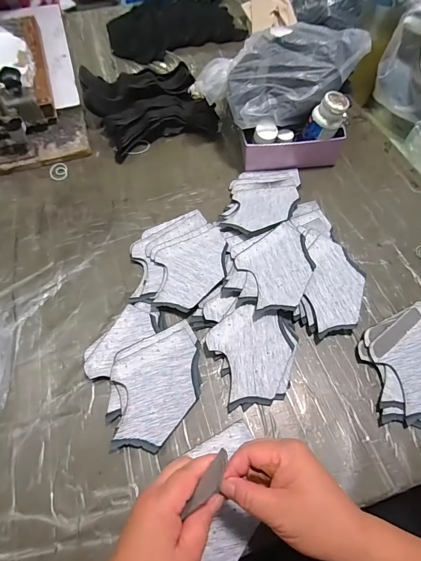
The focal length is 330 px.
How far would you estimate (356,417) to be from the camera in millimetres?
380

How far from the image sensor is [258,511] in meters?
0.26

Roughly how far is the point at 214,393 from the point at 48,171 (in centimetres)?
49.4

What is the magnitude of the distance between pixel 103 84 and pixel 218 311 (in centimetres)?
51.0

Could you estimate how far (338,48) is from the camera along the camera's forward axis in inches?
18.99

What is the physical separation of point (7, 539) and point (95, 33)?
3.310 ft

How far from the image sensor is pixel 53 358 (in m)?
0.43

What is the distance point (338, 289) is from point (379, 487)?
22.9cm

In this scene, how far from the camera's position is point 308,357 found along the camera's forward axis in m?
0.42

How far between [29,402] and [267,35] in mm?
616

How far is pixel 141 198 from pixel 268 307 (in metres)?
0.30

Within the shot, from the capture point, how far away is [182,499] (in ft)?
0.88

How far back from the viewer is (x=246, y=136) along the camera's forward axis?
1.789 feet

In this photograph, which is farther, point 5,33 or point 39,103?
point 5,33

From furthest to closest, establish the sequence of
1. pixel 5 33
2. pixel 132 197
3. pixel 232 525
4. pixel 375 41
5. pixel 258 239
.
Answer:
pixel 5 33, pixel 375 41, pixel 132 197, pixel 258 239, pixel 232 525

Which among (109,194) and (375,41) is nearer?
(109,194)

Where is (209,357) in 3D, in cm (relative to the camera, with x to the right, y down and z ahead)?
(-0.1, 9.9, 42.1)

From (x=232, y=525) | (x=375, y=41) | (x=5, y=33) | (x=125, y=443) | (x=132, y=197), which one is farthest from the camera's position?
(x=5, y=33)

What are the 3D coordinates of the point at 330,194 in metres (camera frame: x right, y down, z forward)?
(0.203, -0.145, 0.551)

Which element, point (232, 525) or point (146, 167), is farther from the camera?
point (146, 167)

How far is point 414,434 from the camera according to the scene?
0.37 metres

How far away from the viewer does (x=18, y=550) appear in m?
0.32

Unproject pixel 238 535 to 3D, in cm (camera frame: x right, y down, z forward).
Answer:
(2.8, 25.2, 32.3)
